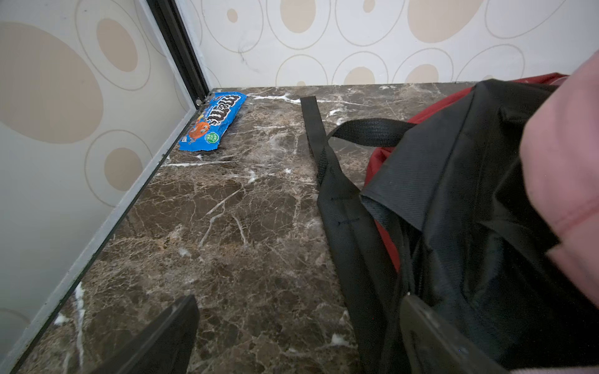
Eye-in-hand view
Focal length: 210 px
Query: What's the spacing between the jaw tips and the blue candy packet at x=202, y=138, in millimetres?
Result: approx 251 millimetres
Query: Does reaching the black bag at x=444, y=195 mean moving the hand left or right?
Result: The black bag at x=444, y=195? right.
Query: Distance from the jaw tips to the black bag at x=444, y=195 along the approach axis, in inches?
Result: About 2.4 inches, forward only.
